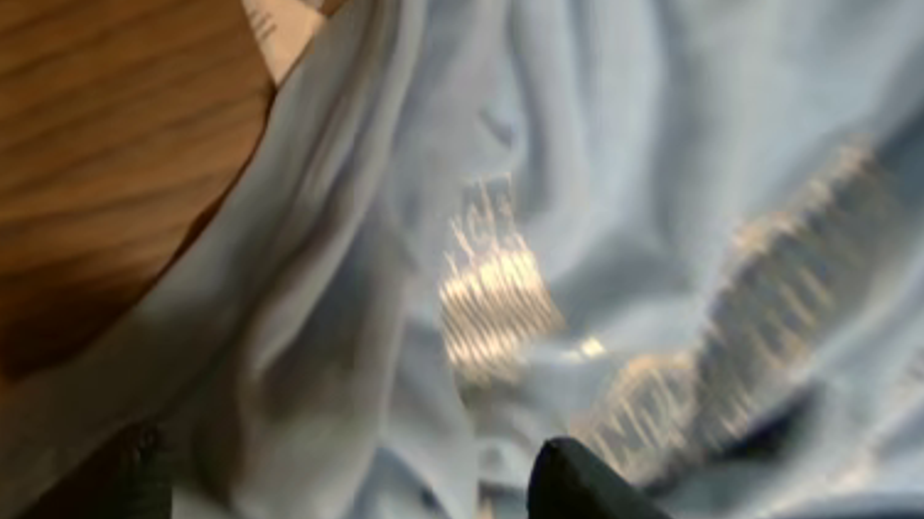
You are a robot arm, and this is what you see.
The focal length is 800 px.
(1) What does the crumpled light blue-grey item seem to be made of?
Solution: Soft fabric
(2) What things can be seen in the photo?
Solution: A crumpled light blue-grey garment with shiny gold printing, part of a pale item with dark marks, and dark gripper tips at the bottom edge.
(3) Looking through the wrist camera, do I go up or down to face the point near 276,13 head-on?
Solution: Up
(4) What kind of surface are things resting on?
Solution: They are on a brown surface with a wood-grain look.
